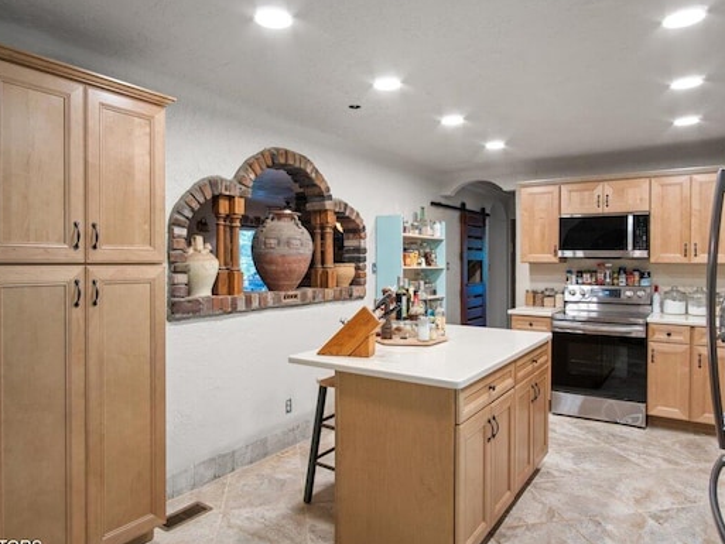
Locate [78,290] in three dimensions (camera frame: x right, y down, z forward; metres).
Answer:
(-1.19, 0.08, 2.13)

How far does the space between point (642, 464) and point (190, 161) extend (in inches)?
141

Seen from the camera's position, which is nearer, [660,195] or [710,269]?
[710,269]

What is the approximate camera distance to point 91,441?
7.13ft

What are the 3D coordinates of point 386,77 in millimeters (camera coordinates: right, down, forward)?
(137, -1107, 2862)

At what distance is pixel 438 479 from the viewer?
209 centimetres

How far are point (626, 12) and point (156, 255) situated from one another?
7.69 feet

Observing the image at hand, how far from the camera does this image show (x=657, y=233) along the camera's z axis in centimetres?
450

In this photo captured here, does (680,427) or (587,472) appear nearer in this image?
(587,472)

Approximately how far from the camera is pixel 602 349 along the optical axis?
438 centimetres

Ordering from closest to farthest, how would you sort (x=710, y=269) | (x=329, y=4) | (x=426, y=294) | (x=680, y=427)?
(x=710, y=269) → (x=329, y=4) → (x=680, y=427) → (x=426, y=294)

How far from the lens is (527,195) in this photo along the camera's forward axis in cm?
510

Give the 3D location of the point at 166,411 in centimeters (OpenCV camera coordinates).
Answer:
(-104, 74, 268)

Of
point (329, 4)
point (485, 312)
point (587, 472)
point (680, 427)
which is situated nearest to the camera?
point (329, 4)

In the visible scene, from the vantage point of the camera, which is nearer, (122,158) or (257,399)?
(122,158)

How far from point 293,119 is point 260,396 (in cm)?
201

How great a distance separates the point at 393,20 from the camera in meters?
2.19

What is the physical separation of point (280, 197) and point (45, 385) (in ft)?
14.9

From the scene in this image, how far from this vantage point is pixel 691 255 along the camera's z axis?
4.37 meters

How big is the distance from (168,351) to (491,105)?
259 centimetres

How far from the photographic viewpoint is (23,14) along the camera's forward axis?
7.08 ft

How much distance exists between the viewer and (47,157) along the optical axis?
6.66ft

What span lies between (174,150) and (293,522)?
2180mm
